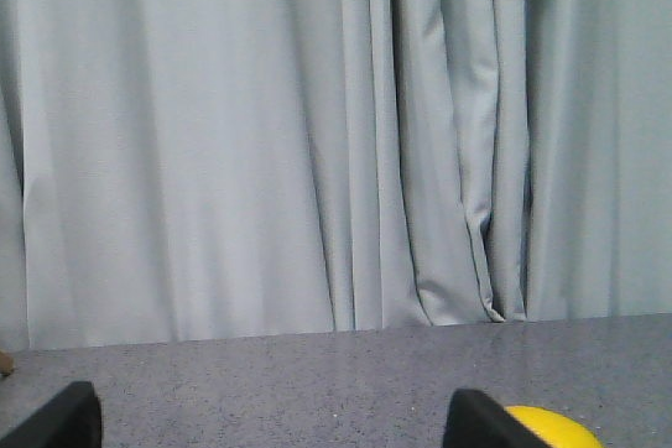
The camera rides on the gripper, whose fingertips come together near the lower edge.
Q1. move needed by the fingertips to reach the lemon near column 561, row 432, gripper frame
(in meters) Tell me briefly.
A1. Should be 0.17m right, 0.16m down and 0.21m forward.

